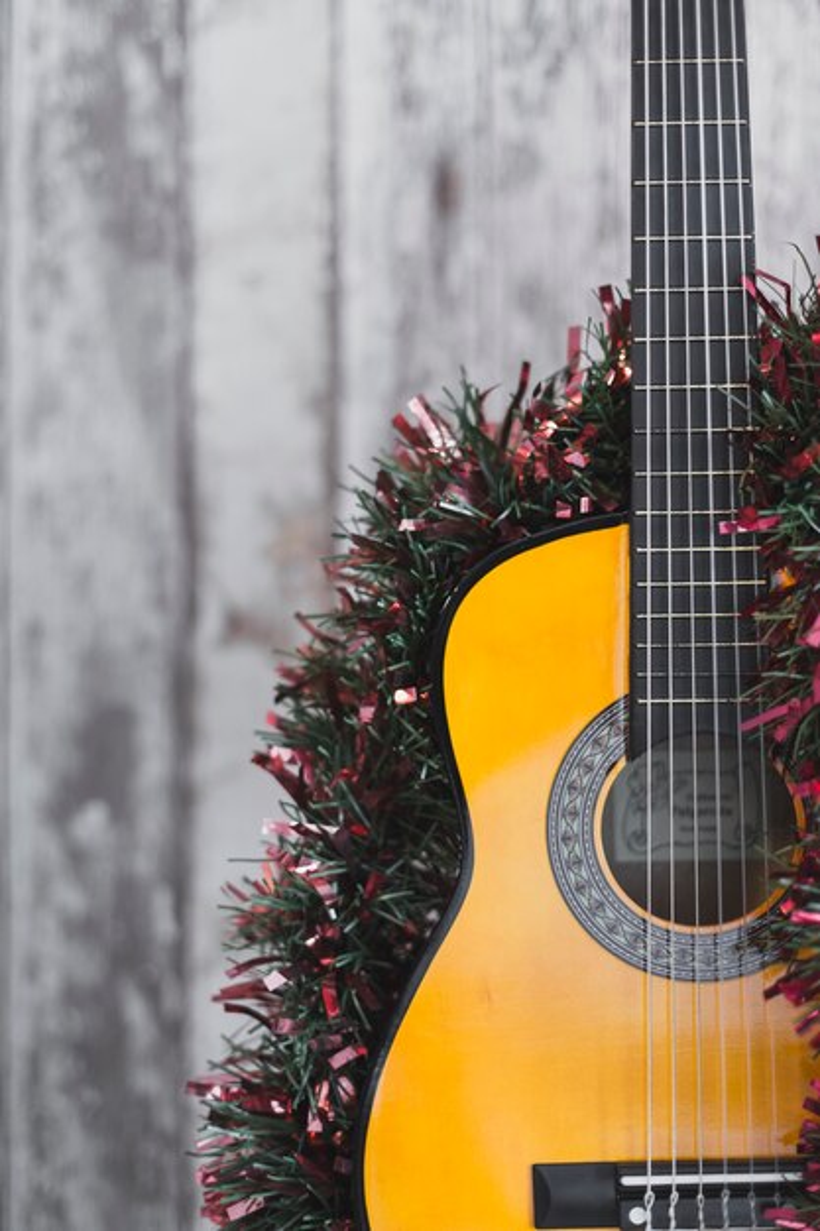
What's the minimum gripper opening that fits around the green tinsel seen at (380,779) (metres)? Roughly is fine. That'd be about 0.10 m.
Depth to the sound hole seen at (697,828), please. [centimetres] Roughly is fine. It's 96 cm away.
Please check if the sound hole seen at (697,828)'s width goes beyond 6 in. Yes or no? No
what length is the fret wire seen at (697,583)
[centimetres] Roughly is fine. About 6 cm.
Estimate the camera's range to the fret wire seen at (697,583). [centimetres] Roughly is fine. Its depth is about 96 cm.
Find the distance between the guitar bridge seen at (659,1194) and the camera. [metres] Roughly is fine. 0.93 m from the camera.
